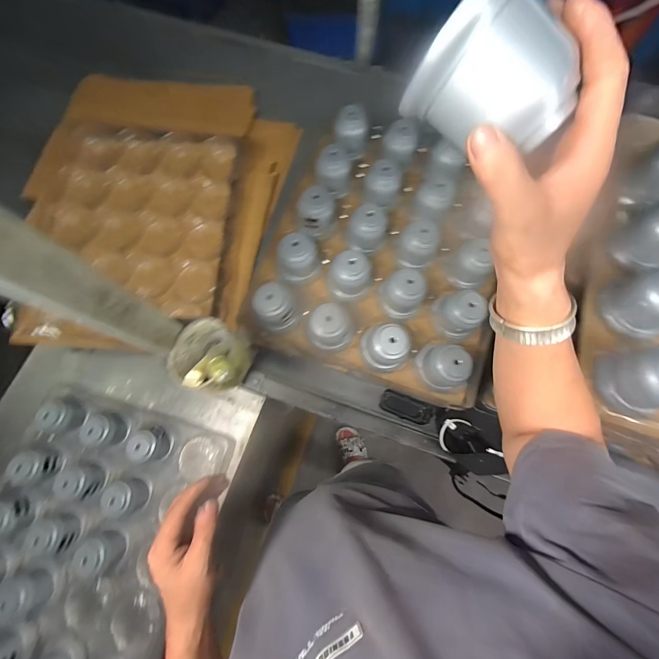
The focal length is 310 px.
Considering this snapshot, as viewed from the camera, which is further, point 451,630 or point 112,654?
point 112,654

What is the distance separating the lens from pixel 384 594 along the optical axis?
24.6 cm

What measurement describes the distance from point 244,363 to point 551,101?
40.3 cm

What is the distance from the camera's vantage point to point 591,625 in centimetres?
17.3

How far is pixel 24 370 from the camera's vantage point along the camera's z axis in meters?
0.840

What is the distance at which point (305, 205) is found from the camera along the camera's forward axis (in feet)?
1.928

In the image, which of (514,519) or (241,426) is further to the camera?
(241,426)

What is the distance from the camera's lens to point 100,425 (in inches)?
26.85

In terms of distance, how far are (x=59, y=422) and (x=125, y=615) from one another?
43.5 centimetres

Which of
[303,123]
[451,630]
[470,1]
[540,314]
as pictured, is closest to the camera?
[470,1]

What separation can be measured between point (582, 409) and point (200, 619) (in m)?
0.452

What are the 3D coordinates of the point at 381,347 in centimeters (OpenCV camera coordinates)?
(8.8, 3.1, 52.0)

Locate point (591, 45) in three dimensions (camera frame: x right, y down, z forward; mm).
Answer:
(141, -153, 167)

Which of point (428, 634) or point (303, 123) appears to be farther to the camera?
point (303, 123)

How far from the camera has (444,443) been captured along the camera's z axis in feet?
2.134

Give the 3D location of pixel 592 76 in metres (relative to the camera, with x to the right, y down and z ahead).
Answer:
(0.145, -0.140, 0.171)

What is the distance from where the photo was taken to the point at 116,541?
0.664 m

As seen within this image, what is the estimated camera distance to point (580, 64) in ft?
0.569

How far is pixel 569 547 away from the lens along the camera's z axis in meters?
0.218

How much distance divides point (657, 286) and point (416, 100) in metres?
0.399

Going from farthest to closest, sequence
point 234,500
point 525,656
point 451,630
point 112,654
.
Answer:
point 234,500, point 112,654, point 451,630, point 525,656

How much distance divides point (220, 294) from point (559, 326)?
27.45 inches

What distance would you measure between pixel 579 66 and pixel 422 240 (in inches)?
16.33
